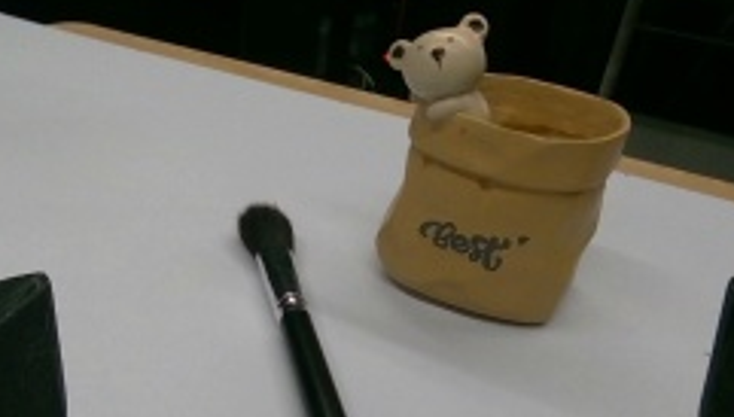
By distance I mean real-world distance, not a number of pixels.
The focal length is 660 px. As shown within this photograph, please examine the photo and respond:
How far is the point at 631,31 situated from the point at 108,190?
1.47m

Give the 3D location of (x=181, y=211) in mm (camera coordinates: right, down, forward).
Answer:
(-91, 2, 318)

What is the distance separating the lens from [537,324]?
0.862ft

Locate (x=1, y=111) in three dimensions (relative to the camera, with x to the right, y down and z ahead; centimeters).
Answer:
(-23.3, -6.2, 41.1)

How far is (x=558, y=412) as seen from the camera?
0.716 feet

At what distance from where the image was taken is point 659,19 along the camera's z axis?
5.099 feet

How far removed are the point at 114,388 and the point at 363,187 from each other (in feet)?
0.63

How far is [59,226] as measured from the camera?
292mm

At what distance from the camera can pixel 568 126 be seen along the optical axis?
277 mm

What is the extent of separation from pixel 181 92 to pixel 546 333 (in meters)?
0.33

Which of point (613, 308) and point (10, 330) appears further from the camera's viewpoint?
point (613, 308)

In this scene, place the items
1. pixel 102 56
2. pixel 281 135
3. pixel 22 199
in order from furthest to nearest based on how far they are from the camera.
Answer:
pixel 102 56, pixel 281 135, pixel 22 199

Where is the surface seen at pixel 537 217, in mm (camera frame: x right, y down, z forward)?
(59, 4, 236)

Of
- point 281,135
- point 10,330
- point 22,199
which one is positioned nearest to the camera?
point 10,330

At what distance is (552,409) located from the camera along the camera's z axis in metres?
0.22

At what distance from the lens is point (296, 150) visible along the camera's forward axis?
15.89 inches

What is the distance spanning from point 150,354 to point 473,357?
11.5cm

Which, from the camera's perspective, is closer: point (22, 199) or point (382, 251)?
point (382, 251)

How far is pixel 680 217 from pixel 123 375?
0.998 ft

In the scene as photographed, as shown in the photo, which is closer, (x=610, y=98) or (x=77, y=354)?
(x=77, y=354)

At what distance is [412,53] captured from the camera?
0.771 feet

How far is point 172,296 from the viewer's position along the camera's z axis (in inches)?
9.95

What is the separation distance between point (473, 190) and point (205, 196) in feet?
0.50
